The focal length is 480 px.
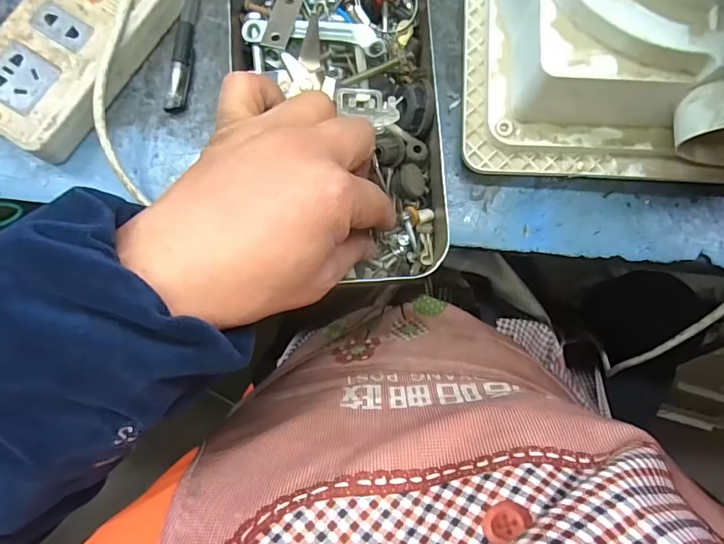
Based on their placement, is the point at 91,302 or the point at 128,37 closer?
the point at 91,302

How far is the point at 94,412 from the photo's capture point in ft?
0.650

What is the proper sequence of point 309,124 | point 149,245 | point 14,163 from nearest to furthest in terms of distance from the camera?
1. point 149,245
2. point 309,124
3. point 14,163

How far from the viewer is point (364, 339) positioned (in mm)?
336

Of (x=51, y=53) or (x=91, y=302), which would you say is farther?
(x=51, y=53)

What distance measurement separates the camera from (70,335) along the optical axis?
184 millimetres

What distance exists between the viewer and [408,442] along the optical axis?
8.16 inches

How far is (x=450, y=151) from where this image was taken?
1.090ft

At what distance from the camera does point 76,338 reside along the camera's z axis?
0.185m

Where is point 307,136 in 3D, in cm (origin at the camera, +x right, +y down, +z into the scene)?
(-2.5, -6.4, 22.4)

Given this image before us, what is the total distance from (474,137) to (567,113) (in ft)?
0.195

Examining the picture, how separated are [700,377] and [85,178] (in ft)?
3.653

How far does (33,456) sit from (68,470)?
0.046ft

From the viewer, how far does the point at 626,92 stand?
27.0 cm

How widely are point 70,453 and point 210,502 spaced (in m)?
0.058

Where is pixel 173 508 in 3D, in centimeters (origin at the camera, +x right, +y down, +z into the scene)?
(-7.8, 9.8, 20.4)

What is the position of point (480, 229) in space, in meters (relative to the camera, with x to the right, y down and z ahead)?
(0.083, -0.030, 0.326)

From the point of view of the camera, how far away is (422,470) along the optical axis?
0.198 m

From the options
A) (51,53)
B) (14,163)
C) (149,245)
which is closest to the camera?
(149,245)

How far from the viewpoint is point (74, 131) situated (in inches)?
12.39

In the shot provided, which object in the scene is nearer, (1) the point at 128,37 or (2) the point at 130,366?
(2) the point at 130,366

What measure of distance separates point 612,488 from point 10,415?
0.718ft

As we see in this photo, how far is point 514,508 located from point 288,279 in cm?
12.8
